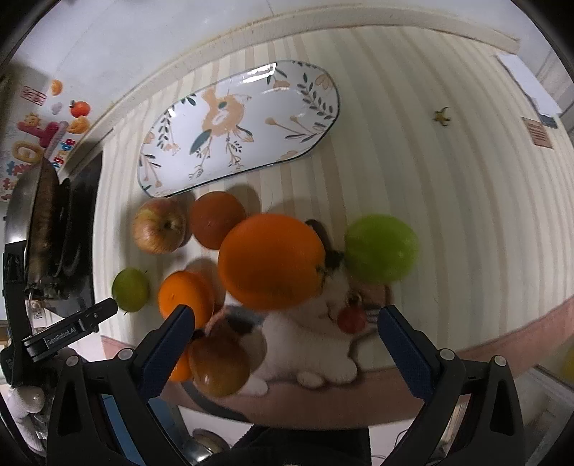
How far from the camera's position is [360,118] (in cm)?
19.9

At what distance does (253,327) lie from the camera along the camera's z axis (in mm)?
206

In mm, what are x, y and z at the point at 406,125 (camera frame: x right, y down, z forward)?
(128, -125, 184)

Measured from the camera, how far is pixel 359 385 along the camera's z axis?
17.3cm

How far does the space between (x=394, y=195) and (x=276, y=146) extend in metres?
0.12

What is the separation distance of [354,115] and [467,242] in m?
0.17

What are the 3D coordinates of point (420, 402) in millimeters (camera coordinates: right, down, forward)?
(139, 163, 152)

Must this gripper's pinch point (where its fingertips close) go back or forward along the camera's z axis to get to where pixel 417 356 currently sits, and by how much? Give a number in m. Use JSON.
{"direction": "back", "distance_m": 0.062}

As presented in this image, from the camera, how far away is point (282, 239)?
14.5 centimetres

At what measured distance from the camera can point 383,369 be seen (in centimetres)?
16.9

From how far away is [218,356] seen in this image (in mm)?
166

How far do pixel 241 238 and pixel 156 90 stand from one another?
1.299 feet

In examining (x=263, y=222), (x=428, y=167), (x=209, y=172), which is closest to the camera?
(x=263, y=222)

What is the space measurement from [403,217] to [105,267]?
43.7 cm

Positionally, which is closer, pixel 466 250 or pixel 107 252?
pixel 466 250

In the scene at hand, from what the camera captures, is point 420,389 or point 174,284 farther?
point 174,284

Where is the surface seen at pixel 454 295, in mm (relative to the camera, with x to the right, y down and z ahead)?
(157, 49, 158)

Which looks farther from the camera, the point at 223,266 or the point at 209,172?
the point at 209,172

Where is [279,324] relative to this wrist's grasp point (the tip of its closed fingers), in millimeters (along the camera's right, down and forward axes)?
(-7, 39, 70)

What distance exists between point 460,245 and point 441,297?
5.2cm

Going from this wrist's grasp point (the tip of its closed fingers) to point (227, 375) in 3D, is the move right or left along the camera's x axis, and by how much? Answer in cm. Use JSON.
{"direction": "left", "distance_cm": 4.9}

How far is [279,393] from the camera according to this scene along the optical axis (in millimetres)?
191

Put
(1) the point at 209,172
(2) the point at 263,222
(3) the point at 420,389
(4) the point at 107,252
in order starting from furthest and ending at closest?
(4) the point at 107,252 → (1) the point at 209,172 → (2) the point at 263,222 → (3) the point at 420,389

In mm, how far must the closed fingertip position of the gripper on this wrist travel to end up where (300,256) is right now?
33

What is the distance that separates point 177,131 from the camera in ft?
0.84

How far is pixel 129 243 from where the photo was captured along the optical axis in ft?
0.89

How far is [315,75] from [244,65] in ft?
0.46
